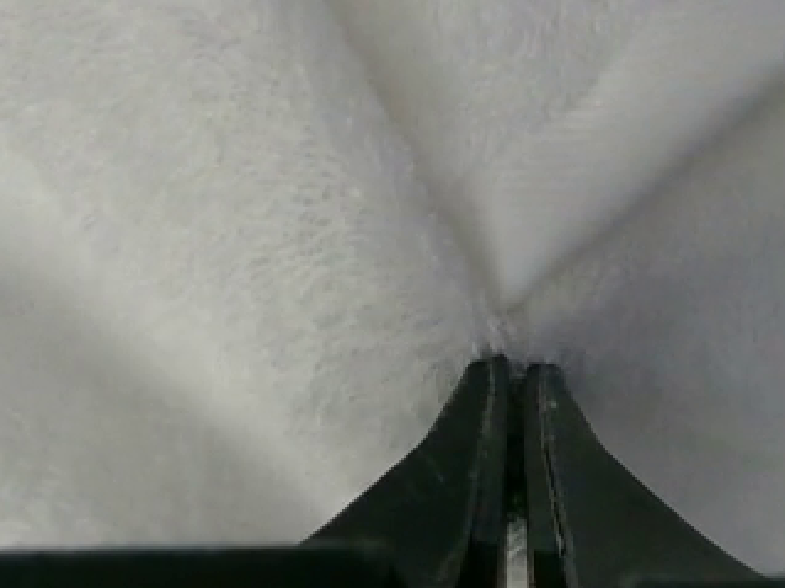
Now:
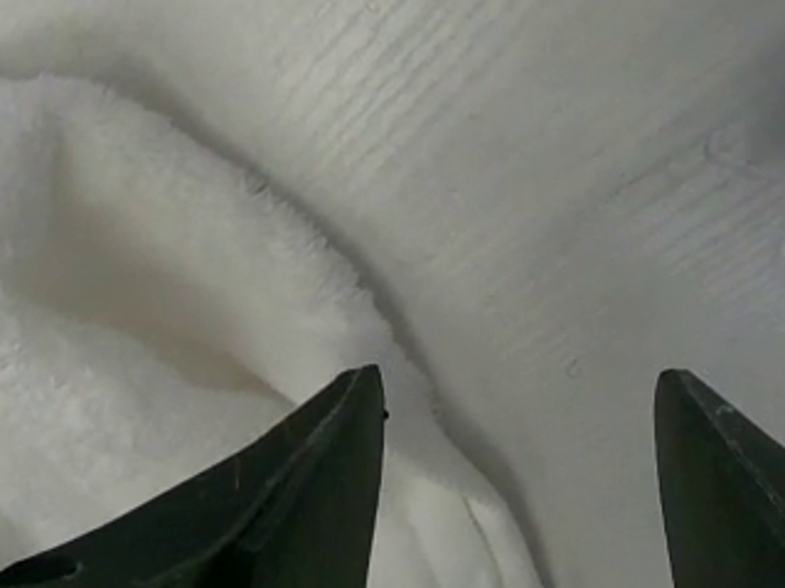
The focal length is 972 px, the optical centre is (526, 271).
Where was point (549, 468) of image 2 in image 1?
out of view
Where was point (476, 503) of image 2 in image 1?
out of view
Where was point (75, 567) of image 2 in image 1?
on the gripper
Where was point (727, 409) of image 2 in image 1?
on the gripper
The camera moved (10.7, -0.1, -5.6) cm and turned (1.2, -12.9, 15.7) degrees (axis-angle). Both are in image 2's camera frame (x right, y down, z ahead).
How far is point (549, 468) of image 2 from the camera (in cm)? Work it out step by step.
Same point in image 1: out of view, so can't triangulate
Depth by eye ~ 23.0 cm
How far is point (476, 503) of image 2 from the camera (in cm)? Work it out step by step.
Same point in image 1: out of view, so can't triangulate
Depth by eye ~ 23.6 cm
